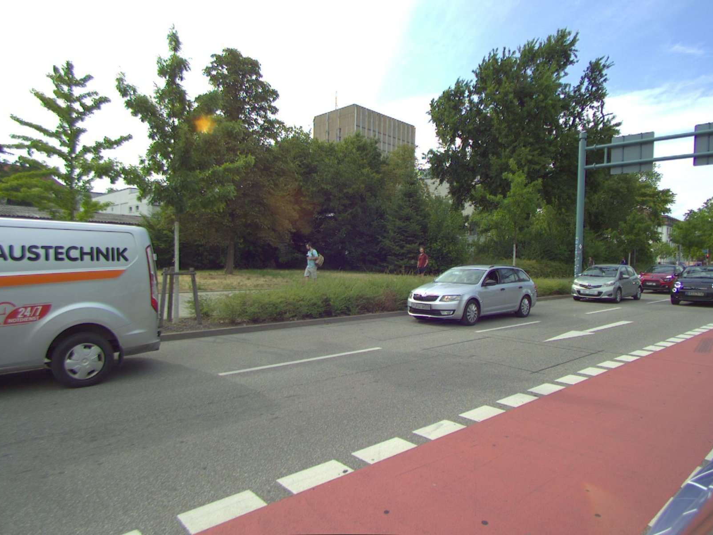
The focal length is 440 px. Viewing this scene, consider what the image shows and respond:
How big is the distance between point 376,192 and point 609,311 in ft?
82.0

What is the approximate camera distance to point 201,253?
2937cm

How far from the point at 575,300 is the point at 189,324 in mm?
14610

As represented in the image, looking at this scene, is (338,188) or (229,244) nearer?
(229,244)

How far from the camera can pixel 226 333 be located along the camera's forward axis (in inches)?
360

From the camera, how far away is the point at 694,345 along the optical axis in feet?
27.1

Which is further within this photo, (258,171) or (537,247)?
(537,247)

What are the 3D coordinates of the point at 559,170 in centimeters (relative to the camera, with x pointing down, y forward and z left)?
(-800, 3832, -1743)

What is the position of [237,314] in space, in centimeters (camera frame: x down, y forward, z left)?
(101, 988, 268)

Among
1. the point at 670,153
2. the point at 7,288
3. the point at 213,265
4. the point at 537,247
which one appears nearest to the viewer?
the point at 7,288

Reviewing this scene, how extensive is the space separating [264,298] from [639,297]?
16.9m

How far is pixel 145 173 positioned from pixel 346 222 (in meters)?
22.7

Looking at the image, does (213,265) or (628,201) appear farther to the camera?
(628,201)

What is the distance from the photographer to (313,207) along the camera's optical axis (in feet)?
112

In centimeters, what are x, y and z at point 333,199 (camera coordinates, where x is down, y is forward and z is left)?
(-450, 3048, 161)

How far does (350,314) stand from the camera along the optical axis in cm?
1152

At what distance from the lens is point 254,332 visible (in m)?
9.31

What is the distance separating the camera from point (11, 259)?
4.84 meters

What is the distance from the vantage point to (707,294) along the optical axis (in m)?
16.3

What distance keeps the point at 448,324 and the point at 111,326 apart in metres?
7.31

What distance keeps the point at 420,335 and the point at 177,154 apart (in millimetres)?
5940

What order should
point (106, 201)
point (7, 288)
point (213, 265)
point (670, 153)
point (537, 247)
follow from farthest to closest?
point (537, 247) → point (213, 265) → point (670, 153) → point (106, 201) → point (7, 288)

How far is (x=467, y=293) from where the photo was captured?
10782 mm
